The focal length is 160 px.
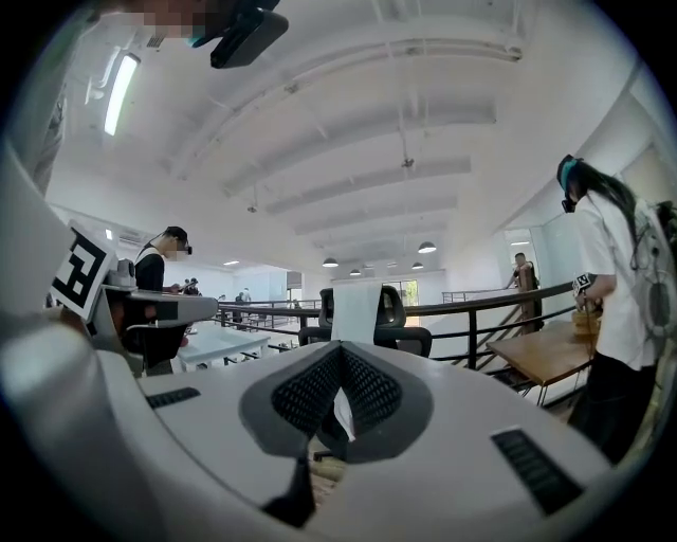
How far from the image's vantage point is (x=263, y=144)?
230.2 cm

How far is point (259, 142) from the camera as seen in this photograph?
2235mm

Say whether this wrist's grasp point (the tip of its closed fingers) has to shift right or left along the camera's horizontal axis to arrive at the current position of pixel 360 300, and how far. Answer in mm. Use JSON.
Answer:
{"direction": "right", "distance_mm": 64}

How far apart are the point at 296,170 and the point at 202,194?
251.2cm

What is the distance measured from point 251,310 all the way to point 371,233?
5.114m

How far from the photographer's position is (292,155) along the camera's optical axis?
8.691ft

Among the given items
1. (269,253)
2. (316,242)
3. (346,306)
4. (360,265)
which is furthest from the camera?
(360,265)

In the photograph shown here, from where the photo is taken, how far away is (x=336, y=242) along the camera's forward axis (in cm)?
637.4

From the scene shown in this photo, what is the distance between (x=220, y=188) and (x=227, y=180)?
14.04 inches

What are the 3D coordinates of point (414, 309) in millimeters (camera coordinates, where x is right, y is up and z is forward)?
(566, -345, 1159)

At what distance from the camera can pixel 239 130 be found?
69.62 inches

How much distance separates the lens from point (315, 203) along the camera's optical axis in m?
4.407

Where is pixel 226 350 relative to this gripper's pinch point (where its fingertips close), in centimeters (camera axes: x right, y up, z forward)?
(-86.5, -59.8, 87.0)

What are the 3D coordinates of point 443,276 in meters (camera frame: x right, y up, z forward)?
(4.460, -0.498, 6.273)

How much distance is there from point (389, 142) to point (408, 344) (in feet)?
10.908

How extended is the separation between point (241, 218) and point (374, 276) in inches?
236.23

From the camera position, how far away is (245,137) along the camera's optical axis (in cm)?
203.8

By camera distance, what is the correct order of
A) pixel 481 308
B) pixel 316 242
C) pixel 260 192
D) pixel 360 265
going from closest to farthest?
pixel 481 308, pixel 260 192, pixel 316 242, pixel 360 265

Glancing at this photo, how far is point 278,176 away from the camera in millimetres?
3241

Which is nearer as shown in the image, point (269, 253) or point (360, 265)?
point (269, 253)

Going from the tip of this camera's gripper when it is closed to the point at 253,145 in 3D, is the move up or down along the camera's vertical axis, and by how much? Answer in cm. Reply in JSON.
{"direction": "up", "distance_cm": 221.9}

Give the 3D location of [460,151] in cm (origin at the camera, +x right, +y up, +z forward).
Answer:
(249.8, 238.2, 245.6)

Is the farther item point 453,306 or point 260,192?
point 260,192

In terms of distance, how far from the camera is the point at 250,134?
6.642ft

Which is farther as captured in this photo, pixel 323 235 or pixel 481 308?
pixel 323 235

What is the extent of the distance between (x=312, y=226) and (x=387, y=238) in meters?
2.878

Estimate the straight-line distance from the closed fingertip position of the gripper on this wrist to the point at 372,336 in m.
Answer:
0.385
